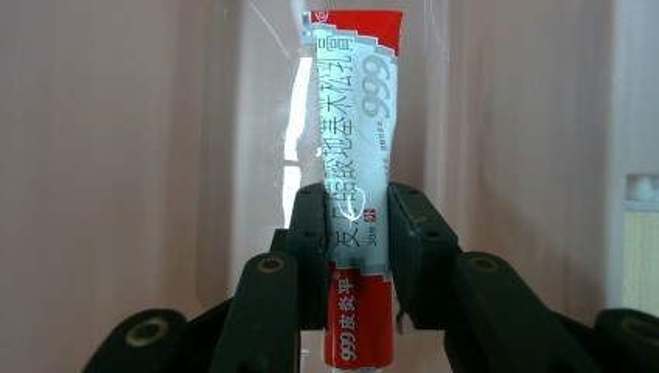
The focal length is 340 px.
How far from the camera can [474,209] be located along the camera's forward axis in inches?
7.20

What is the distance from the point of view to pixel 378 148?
3.71 inches

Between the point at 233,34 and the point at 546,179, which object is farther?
the point at 233,34

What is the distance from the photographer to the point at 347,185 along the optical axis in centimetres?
9.4

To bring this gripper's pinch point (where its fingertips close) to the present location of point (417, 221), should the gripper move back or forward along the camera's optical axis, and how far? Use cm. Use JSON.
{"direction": "back", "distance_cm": 3.2}

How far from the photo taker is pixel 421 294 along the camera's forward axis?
0.252ft

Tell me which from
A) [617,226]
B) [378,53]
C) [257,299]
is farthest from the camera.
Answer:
[617,226]

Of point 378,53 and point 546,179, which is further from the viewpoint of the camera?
point 546,179

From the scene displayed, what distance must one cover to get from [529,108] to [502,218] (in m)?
0.061

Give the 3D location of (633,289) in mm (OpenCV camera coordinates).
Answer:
(157, 53, 173)

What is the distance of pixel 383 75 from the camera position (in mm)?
92

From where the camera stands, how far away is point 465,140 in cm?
18.4

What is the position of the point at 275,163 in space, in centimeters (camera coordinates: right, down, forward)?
(-3.1, -1.3, 19.8)

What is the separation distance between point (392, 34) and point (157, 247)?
0.154 metres

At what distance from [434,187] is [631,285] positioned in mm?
111

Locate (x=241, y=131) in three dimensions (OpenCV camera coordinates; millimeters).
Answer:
(-52, -33, 200)

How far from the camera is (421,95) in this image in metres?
0.186

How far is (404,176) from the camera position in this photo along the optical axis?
188 millimetres

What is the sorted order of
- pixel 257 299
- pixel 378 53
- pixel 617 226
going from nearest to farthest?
pixel 257 299 → pixel 378 53 → pixel 617 226

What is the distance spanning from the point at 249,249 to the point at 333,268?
11.8 cm

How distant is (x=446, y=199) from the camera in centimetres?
18.5

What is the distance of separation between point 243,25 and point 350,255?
167 mm

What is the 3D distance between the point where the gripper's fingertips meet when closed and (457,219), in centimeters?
9.4

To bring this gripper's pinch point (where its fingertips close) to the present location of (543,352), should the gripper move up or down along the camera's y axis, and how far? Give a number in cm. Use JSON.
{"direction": "down", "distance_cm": 1.6}

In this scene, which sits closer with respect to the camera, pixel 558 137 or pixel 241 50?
pixel 558 137

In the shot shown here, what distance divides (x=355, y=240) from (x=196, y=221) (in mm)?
139

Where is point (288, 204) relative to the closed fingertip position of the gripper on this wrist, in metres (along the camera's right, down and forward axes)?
(-0.033, 0.003, 0.083)
